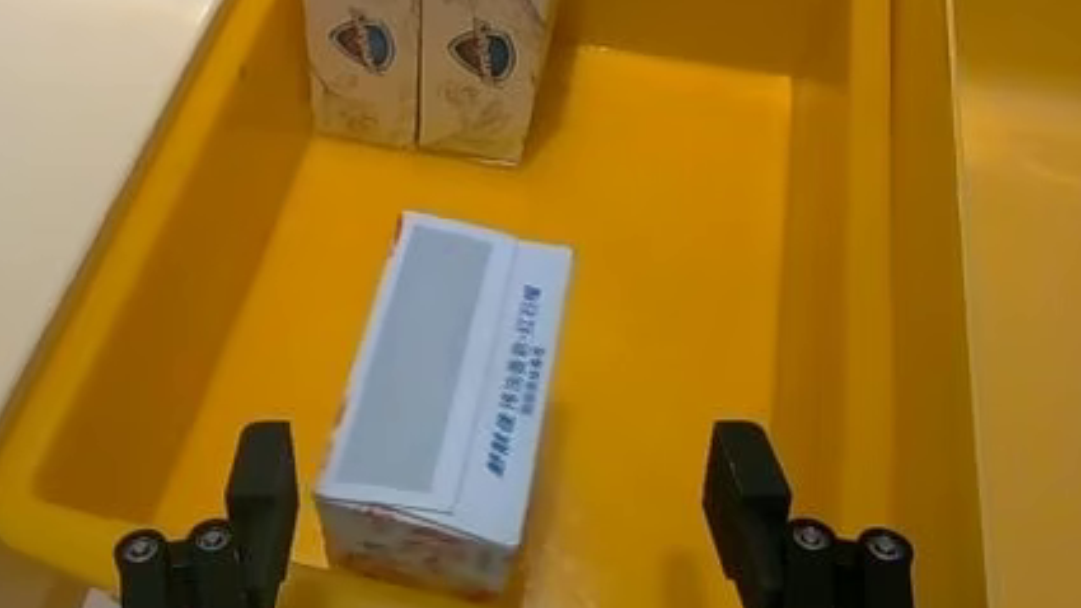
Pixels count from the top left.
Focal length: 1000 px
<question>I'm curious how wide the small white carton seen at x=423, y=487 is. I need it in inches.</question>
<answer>I'd estimate 1.3 inches.</answer>
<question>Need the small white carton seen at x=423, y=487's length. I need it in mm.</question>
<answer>It's 68 millimetres long.</answer>
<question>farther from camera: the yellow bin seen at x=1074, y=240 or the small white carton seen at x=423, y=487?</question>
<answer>The yellow bin, I'd say.</answer>
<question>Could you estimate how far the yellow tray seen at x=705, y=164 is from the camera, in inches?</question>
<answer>13.1 inches or so.</answer>
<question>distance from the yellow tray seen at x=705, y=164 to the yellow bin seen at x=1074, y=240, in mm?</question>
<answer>Close to 117 millimetres.</answer>
